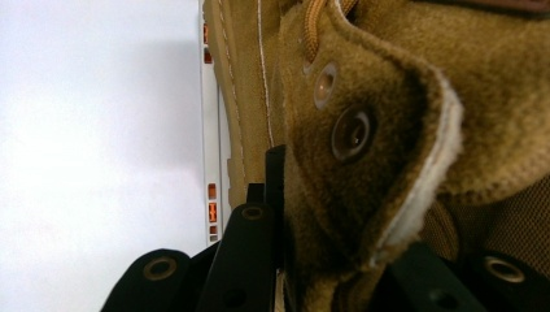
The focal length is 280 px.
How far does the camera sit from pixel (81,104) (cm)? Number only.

30.4

